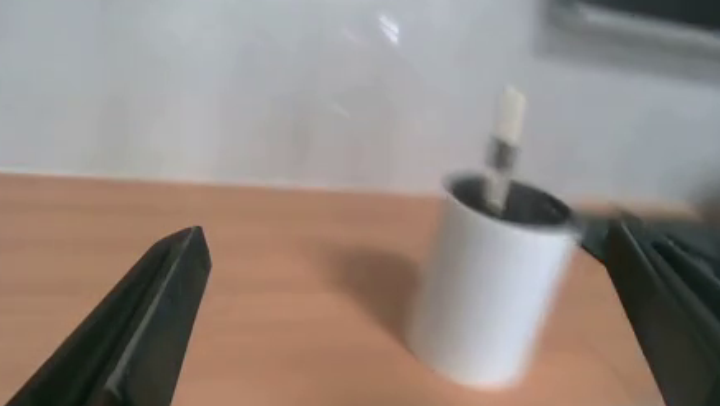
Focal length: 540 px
(1) The white ribbed holder: how wide? No need to be exact.
Solution: About 145 millimeters
(2) What is the real-world size of the white ribbed holder at its longest? No need to be exact.
Solution: About 228 millimeters
(3) Work out how far the white ribbed holder is from the camera's viewpoint. No need to be exact.
Solution: About 536 millimeters
